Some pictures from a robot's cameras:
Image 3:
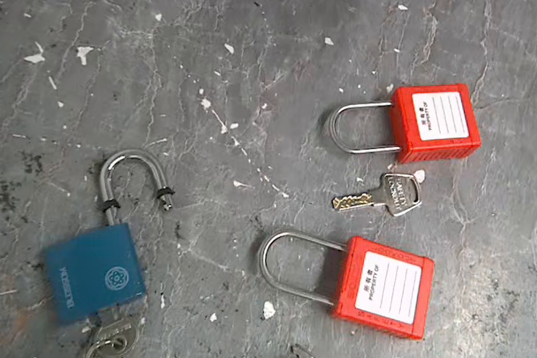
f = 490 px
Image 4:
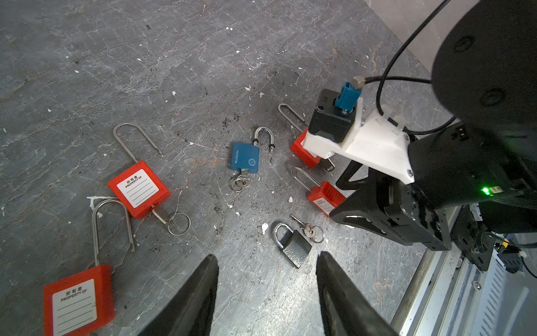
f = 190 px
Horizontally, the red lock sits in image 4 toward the left.
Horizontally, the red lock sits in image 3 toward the right.
